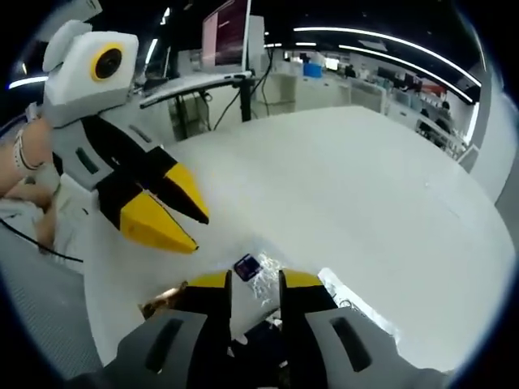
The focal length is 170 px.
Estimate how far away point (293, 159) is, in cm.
28.6
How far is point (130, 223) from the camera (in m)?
0.07
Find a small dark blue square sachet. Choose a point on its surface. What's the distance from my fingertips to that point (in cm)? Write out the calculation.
Where the fingertips would meet: pixel (271, 265), depth ≈ 12.8 cm
Small dark blue square sachet: pixel (246, 266), depth ≈ 15.1 cm
Forward = object depth − fingertip depth = 15.1 − 12.8 = 2.3 cm
Right of the fingertips ≈ -2.1 cm
Down from the fingertips ≈ 1.1 cm
Distance = √(forward² + right² + down²) = √(2.3² + (-2.1)² + 1.1²) = 3.3 cm
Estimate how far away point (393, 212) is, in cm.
19.2
